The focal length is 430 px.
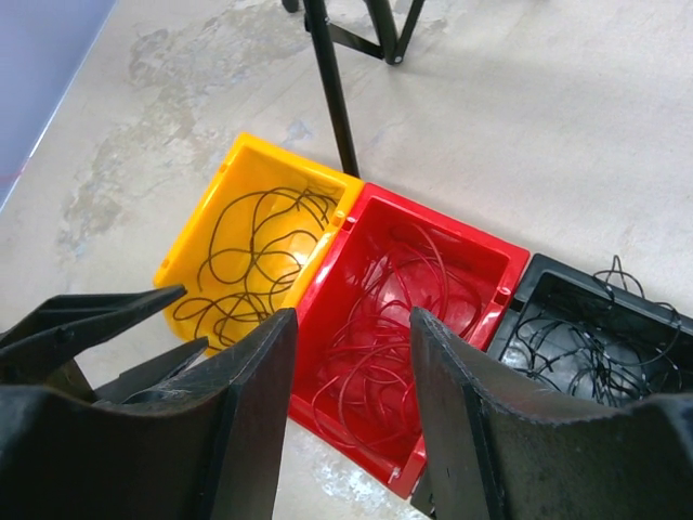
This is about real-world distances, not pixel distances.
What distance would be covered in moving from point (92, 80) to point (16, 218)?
197mm

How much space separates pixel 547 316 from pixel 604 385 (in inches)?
2.27

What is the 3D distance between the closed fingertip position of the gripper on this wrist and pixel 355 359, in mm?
205

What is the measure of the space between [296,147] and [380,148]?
8.7 centimetres

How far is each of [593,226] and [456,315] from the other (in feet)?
0.41

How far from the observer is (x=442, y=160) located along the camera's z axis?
372 mm

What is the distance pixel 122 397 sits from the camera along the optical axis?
0.829 ft

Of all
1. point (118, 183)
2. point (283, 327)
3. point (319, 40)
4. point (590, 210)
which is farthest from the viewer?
point (118, 183)

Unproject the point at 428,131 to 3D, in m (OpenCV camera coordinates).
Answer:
(0.066, -0.121, 0.383)

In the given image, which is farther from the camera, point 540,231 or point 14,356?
point 540,231

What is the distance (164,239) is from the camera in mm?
440

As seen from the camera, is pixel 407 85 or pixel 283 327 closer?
pixel 283 327

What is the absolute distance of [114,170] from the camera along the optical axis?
487 mm

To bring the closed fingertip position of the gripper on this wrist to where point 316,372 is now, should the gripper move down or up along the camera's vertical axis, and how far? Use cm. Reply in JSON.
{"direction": "down", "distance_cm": 6.7}

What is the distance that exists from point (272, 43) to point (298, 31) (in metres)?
0.03

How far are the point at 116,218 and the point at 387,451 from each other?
381 mm

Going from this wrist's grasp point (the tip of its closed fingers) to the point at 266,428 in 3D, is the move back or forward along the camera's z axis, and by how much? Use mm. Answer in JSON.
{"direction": "back", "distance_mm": 45}

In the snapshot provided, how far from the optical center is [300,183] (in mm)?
351

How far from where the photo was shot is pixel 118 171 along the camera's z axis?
0.48 meters

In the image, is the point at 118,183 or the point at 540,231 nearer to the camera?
the point at 540,231

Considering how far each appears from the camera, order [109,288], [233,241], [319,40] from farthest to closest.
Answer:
[109,288]
[233,241]
[319,40]

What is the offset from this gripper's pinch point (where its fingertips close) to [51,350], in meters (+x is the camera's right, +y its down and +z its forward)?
(-0.147, 0.023, 0.057)

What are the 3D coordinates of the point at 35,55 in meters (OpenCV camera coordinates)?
(-0.423, -0.278, 0.556)

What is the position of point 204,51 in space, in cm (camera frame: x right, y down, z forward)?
(-17.6, -25.1, 49.2)

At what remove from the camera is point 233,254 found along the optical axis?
38.9 cm

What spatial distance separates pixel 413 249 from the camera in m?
0.34

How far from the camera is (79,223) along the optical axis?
481 mm
